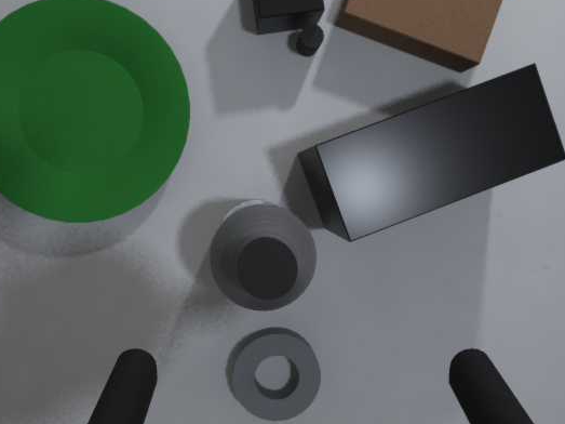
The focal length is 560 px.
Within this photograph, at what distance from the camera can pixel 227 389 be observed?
16.48 inches

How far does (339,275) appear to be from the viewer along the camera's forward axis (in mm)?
421

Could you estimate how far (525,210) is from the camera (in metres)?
0.430

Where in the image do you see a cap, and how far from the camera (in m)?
(309,40), 0.381 m

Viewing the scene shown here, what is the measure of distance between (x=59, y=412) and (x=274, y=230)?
0.774 feet

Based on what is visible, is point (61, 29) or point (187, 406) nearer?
point (61, 29)

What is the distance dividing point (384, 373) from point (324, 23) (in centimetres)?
26.4

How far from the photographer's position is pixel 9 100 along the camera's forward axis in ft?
1.271

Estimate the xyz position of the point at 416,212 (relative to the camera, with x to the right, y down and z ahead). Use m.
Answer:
(0.077, 0.000, 0.327)

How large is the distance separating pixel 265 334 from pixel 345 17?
0.228m

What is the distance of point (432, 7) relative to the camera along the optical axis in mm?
381

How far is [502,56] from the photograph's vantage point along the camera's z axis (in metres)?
0.422

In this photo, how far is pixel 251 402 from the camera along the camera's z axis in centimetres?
40.1

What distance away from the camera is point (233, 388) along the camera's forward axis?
41.9 centimetres

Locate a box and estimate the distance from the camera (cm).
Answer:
(433, 155), 32.6 cm

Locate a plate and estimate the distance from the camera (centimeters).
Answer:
[75, 108], 39.4 centimeters

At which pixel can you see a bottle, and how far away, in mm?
(263, 255), 278 mm

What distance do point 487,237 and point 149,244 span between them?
0.252 metres

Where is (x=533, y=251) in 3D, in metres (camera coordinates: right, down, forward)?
(0.190, 0.030, 0.432)
